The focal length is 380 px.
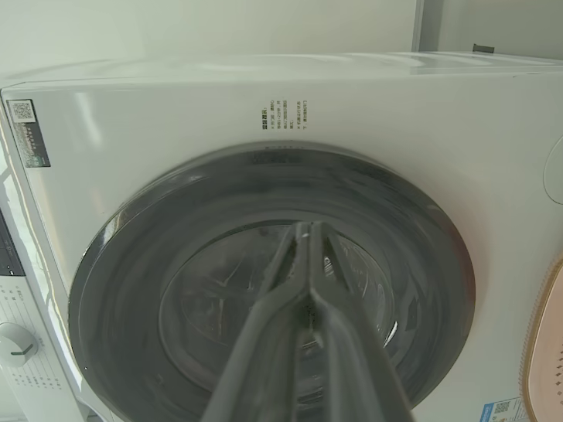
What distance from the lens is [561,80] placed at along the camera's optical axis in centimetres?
40.2

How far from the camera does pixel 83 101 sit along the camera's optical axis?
1.331ft

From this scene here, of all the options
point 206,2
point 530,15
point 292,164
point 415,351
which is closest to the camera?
point 292,164

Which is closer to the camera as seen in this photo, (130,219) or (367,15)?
(130,219)

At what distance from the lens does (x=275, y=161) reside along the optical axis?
399 mm

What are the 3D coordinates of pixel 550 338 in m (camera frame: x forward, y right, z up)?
(0.445, 0.347, -0.166)

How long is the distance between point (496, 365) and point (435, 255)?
10.26 inches

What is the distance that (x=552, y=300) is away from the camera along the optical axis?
0.422 m

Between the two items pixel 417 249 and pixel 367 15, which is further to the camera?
pixel 367 15

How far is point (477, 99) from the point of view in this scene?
40.9cm

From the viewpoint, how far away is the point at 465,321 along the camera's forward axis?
1.586 ft

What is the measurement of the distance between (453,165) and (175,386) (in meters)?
0.468

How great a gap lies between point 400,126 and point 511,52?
0.467 meters

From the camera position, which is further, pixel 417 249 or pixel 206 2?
pixel 206 2

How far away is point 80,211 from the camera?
0.448 metres

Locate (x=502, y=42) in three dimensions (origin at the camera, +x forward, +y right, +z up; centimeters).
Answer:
(71.8, 44.1, 33.9)

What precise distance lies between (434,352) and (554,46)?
0.536 meters

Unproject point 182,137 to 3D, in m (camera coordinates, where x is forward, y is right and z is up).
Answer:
(0.418, -0.103, 0.077)

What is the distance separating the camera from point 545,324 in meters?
0.438

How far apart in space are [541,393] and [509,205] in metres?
0.268

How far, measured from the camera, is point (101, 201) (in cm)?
44.2

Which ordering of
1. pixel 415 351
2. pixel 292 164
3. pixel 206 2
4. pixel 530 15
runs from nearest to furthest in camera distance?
pixel 292 164, pixel 415 351, pixel 530 15, pixel 206 2

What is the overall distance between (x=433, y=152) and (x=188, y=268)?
0.325 m
